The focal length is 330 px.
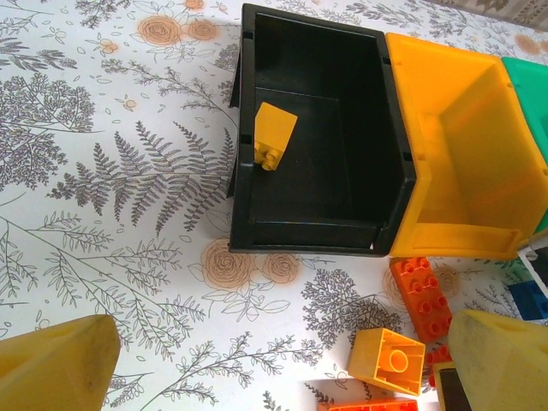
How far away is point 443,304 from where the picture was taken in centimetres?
26.6

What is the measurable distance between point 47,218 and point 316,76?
248 mm

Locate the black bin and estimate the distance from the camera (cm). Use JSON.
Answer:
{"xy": [325, 154], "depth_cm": 30.8}

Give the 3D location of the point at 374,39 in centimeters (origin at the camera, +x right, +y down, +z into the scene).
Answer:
(8.0, -13.7, 27.2)

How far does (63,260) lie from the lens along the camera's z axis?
8.83 inches

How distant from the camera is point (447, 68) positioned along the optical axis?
0.992ft

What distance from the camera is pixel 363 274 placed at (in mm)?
273

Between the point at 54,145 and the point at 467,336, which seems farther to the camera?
the point at 54,145

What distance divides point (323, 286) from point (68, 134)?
0.23 m

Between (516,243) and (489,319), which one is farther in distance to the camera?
(516,243)

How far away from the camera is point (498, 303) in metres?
0.29

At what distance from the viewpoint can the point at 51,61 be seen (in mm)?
282

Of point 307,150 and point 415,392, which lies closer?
point 415,392

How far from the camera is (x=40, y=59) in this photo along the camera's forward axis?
28.0 cm

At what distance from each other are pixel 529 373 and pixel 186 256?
0.21 m

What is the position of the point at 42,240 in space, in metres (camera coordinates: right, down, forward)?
(-0.161, 0.023, 0.226)

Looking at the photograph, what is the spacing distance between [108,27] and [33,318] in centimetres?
25.9

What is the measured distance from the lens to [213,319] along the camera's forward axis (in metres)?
0.23
